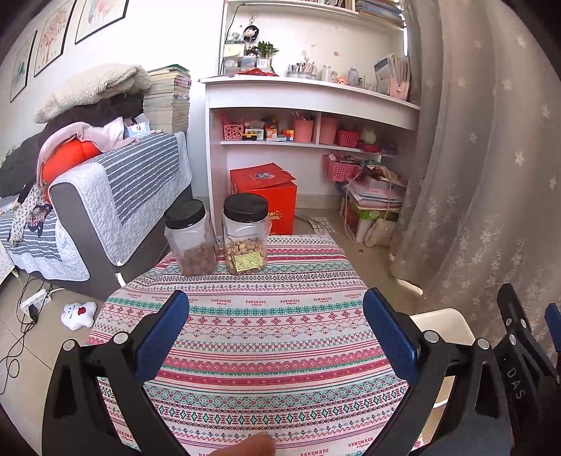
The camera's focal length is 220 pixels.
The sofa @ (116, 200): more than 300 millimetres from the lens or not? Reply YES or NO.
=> YES
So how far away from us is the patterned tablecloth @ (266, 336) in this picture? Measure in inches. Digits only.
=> 14.2
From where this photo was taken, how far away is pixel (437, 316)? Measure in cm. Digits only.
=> 38.9
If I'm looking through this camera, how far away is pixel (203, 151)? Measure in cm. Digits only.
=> 113.1
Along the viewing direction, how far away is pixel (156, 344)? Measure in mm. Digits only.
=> 70
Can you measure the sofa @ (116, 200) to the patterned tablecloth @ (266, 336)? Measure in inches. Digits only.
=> 22.1
